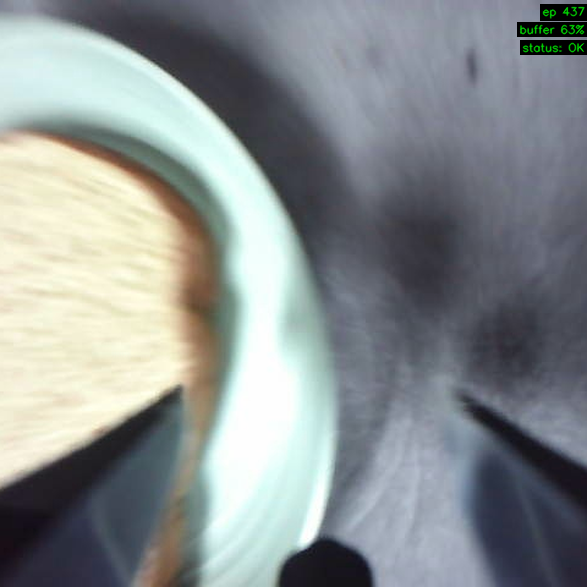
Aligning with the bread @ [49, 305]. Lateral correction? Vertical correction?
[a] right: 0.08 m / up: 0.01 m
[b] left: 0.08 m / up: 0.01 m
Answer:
b
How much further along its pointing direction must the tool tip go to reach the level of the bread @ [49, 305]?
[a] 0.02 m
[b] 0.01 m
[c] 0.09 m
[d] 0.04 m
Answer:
d
